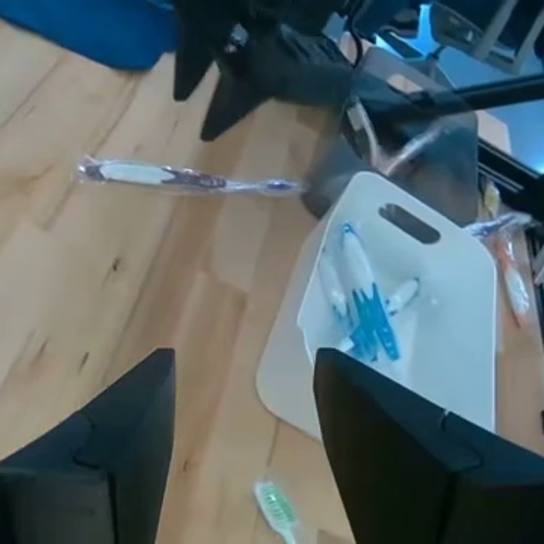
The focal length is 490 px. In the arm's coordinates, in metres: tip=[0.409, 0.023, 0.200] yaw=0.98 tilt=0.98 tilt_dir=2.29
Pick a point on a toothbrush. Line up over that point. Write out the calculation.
Toothbrush: pixel (367, 302)
Where the gripper would land: (96, 505)
Gap right in the image ≈ 0.186 m
Gap up in the image ≈ 0.148 m
Image right, in the arm's axes = (cos(yaw), sin(yaw)) = (cos(0.98), sin(0.98)) = (0.557, 0.830)
Image up, in the arm's axes = (-sin(yaw), cos(yaw)) = (-0.830, 0.557)
Move = gap right * image right + gap up * image up = 0.186 * (0.557, 0.830) + 0.148 * (-0.830, 0.557) = (-0.019, 0.237) m
New position = tip + move = (0.409, 0.023) + (-0.019, 0.237) = (0.390, 0.260) m
Distance to move = sqrt((-0.019)^2 + 0.237^2) = 0.238 m
Already lined up (within 0.02 m)? 0.238 >= 0.02, so no
